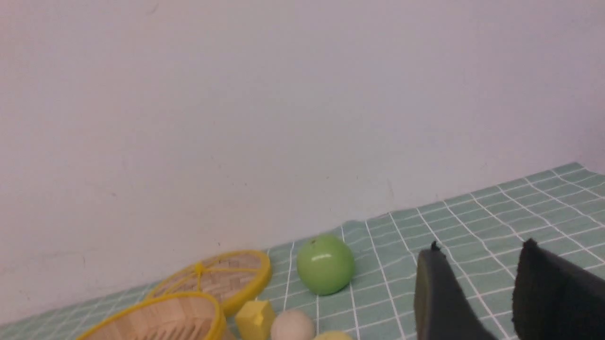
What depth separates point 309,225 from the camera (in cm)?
81.3

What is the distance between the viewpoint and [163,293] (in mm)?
721

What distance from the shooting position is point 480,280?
51.2cm

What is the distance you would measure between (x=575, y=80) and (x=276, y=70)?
507 mm

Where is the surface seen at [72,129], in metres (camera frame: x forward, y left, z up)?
(0.764, 0.424, 0.086)

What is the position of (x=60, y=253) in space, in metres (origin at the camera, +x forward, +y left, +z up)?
(0.835, 0.486, -0.147)

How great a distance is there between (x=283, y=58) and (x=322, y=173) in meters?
0.21

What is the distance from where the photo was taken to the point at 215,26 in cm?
71.2

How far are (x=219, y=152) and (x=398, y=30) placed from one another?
37.4 cm

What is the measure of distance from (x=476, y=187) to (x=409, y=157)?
0.14 metres

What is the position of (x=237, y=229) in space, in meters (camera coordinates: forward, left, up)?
(0.818, 0.141, -0.099)

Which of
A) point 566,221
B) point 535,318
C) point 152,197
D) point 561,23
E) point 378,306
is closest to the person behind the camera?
point 535,318

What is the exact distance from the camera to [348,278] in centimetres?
58.1

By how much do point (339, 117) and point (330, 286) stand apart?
31.1 centimetres

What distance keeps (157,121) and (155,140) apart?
34 millimetres

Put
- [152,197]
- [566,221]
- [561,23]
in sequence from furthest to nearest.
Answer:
[152,197] > [561,23] > [566,221]

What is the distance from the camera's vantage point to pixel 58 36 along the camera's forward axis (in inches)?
28.20

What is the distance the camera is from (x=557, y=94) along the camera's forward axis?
734 mm

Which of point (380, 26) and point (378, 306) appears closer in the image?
point (378, 306)

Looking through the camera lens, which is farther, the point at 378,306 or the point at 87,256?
the point at 87,256

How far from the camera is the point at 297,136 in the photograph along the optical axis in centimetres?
76.5

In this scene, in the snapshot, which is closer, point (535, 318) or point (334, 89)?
point (535, 318)

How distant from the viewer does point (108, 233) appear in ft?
2.70
